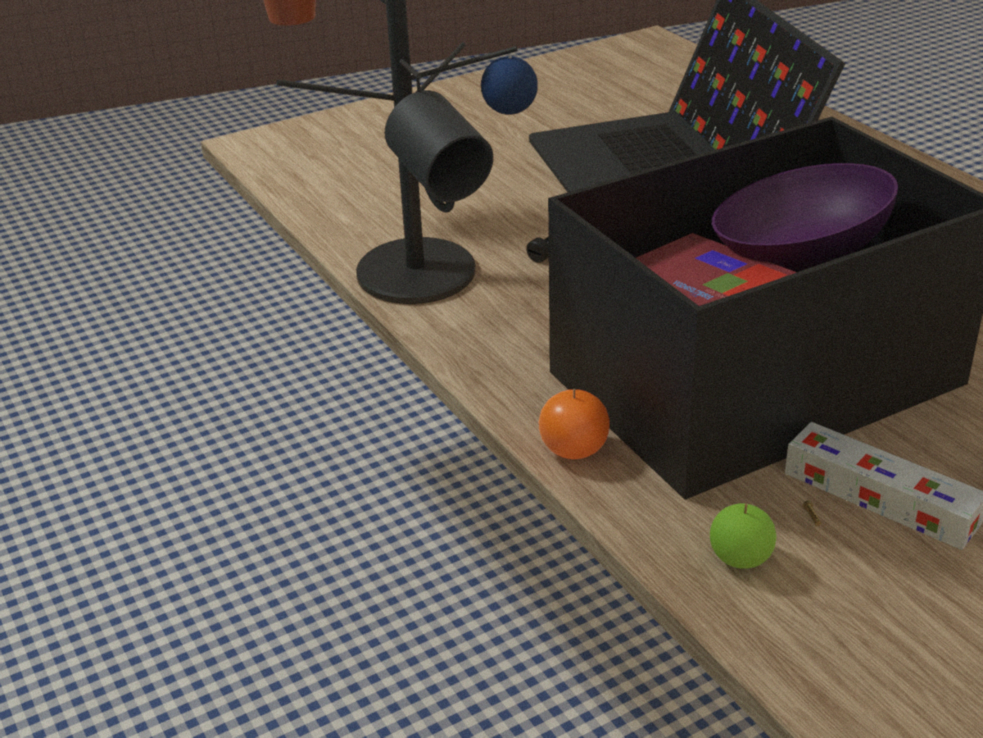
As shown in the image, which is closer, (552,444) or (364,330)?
(552,444)

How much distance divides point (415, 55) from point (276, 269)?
1387mm

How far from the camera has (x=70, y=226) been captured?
3.512m

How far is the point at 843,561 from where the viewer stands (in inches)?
47.75

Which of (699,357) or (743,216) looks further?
(743,216)

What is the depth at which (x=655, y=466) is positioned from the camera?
1325mm

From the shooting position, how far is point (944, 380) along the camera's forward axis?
4.632 feet

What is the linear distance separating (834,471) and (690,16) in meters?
3.619

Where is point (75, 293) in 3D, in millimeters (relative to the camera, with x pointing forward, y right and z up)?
(3219, -1024, 185)

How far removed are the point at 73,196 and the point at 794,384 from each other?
9.307ft

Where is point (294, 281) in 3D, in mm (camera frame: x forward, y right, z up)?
(3234, -488, 216)

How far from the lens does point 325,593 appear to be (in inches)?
91.70

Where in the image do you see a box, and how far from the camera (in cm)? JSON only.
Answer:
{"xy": [886, 485], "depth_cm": 124.1}

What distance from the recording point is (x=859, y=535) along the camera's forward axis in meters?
1.242

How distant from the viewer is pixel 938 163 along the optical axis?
6.181 ft

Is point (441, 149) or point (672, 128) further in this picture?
point (672, 128)

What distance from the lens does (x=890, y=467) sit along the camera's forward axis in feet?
4.137

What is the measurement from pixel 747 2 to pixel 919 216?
0.594 meters
